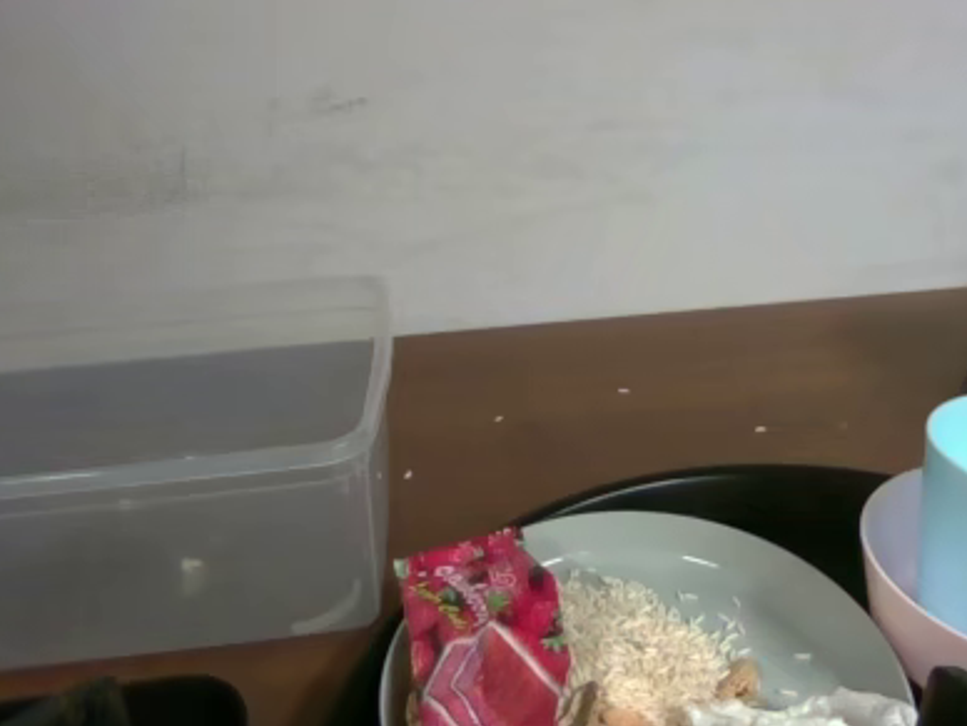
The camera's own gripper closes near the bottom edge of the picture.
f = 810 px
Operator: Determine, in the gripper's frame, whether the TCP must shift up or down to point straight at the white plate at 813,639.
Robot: down
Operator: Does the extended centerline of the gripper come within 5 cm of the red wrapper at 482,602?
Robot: no
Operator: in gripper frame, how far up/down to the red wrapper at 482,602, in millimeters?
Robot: down 111 mm
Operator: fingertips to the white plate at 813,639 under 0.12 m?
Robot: no
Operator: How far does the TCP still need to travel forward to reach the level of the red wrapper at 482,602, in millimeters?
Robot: around 161 mm
